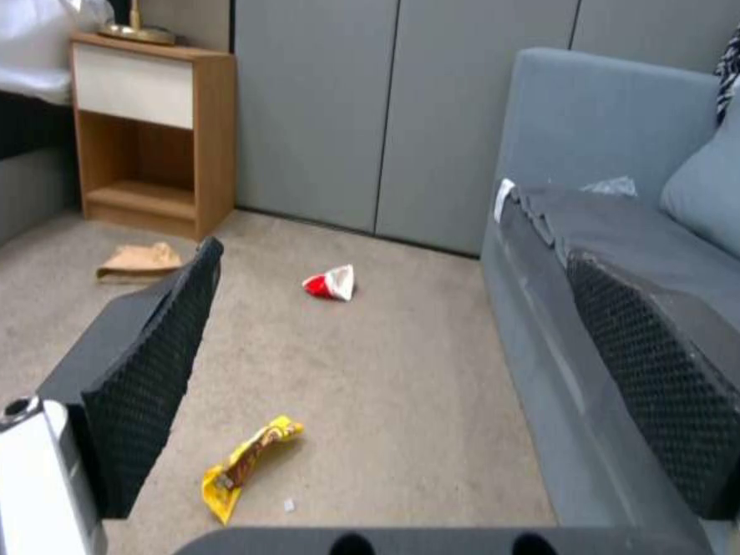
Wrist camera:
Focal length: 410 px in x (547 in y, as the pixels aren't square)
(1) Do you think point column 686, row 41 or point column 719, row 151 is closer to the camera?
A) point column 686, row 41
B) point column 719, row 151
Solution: B
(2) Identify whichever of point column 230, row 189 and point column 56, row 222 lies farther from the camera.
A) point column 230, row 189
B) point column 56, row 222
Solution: A
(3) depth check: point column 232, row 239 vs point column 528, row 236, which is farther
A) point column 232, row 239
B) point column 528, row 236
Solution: A
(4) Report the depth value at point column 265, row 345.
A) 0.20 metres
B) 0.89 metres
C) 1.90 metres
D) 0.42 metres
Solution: B
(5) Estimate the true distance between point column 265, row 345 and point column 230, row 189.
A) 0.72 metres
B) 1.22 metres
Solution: A
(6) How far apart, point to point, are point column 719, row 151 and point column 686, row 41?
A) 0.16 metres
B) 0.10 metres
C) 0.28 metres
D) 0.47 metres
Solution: D
